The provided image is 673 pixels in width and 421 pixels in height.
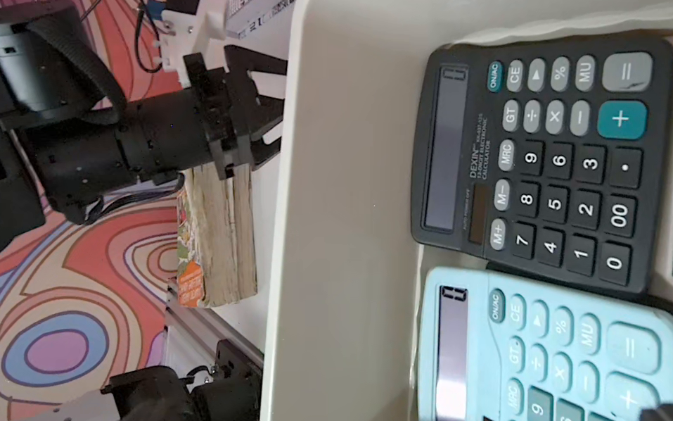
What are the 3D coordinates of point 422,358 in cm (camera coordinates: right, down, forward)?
(5.5, 8.5, 29.9)

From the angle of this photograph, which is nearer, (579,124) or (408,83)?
(579,124)

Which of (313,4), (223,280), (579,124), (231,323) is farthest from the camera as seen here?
(231,323)

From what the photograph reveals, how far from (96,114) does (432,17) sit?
246 mm

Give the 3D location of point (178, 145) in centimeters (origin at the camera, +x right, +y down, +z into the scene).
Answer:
(-11.5, -4.8, 38.0)

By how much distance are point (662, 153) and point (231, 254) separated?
1.571 feet

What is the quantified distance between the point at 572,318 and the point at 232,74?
0.921ft

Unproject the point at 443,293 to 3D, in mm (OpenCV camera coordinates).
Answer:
(67, 47, 289)

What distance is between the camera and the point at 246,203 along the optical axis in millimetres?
604

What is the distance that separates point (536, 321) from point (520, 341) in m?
0.02

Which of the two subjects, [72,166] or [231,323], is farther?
[231,323]

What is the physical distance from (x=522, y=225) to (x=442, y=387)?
10.8 centimetres

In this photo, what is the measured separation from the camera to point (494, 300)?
0.26m

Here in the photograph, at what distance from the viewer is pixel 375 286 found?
30.0cm

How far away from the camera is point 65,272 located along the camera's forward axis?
749mm

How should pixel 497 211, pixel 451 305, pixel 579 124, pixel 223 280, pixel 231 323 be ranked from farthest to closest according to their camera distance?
pixel 231 323 > pixel 223 280 > pixel 451 305 > pixel 497 211 > pixel 579 124

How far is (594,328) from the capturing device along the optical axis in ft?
0.70

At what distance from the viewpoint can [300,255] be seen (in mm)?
268

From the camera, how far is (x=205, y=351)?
71.8cm

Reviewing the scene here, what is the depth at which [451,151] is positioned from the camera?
28.6 cm

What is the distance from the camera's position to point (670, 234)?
19.6 cm

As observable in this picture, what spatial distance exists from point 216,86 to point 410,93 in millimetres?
157

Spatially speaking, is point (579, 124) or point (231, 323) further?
point (231, 323)
